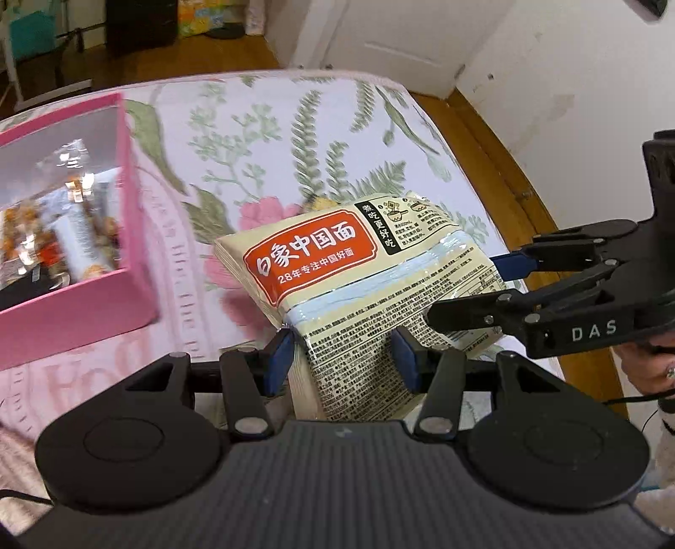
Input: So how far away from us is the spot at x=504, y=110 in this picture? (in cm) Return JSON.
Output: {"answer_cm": 134.5}
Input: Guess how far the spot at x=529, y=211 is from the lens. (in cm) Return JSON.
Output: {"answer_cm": 135.3}
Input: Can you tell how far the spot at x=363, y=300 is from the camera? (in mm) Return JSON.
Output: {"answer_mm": 156}
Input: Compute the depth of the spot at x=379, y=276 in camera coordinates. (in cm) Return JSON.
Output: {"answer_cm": 16.5}
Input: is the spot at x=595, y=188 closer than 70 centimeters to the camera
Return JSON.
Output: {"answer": false}
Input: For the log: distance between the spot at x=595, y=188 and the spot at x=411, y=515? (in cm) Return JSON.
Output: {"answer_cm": 152.9}
